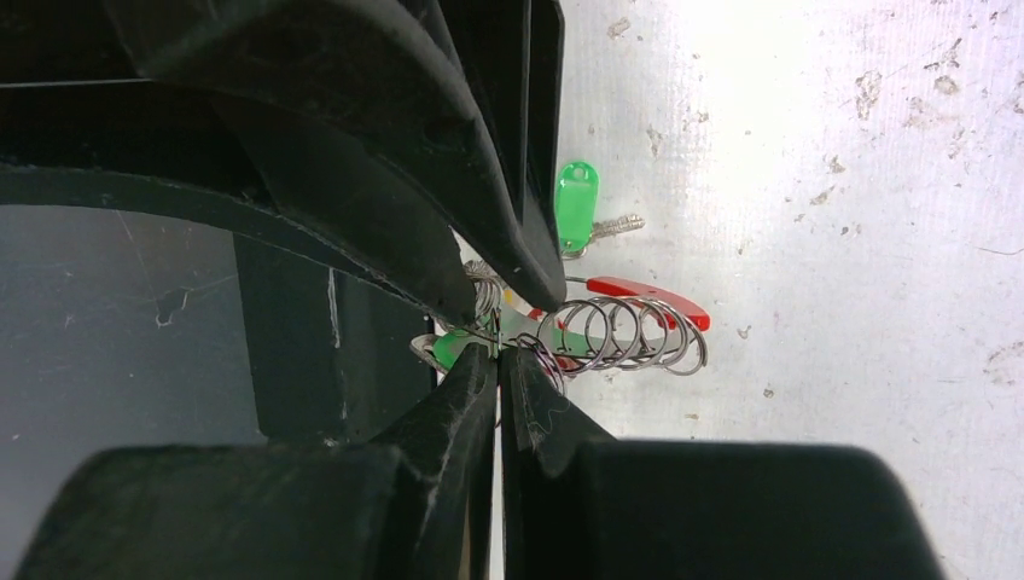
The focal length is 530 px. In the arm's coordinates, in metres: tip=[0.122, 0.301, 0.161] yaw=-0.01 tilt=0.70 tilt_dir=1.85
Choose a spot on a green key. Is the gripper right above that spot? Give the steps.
Green key: pixel (577, 178)
Going straight down, the gripper lands at: (567, 266)
Error right in the image ~ 0.006 m
Error up in the image ~ 0.049 m
Image right, in the arm's axes = (cos(yaw), sin(yaw)) = (cos(-0.01), sin(-0.01)) = (1.000, -0.010)
Image up, in the arm's axes = (-sin(yaw), cos(yaw)) = (0.010, 1.000)
Move = error right * image right + error up * image up = 0.006 * (1.000, -0.010) + 0.049 * (0.010, 1.000) = (0.006, 0.049) m
New position = tip + move = (0.122, 0.301) + (0.006, 0.049) = (0.128, 0.350) m
Distance to move = sqrt(0.006**2 + 0.049**2) = 0.049 m
Lined up (within 0.02 m)? 0.049 >= 0.02, so no
